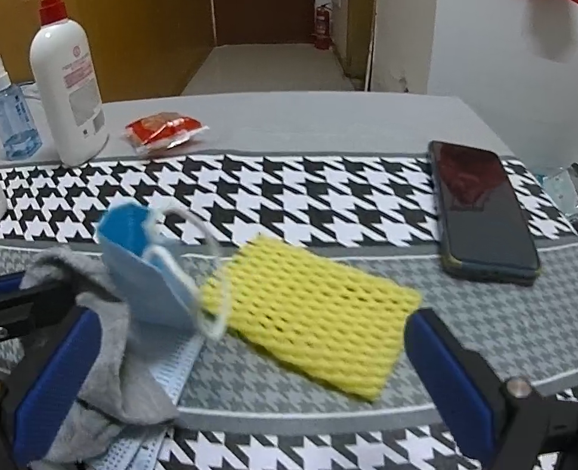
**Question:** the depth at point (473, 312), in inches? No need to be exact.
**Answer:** 8

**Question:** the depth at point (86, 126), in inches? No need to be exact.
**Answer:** 12

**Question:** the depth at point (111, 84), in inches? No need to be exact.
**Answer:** 54

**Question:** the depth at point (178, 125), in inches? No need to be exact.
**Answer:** 13

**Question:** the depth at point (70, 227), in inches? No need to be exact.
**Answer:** 10

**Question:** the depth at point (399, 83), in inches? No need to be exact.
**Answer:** 58

